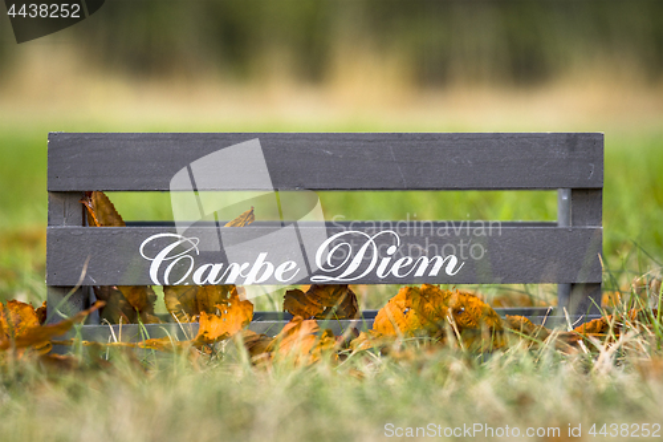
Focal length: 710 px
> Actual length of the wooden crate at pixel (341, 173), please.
357 mm.
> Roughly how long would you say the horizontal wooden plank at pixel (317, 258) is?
362 mm.
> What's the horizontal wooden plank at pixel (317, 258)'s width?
37 mm.
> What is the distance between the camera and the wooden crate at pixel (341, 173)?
458 mm.
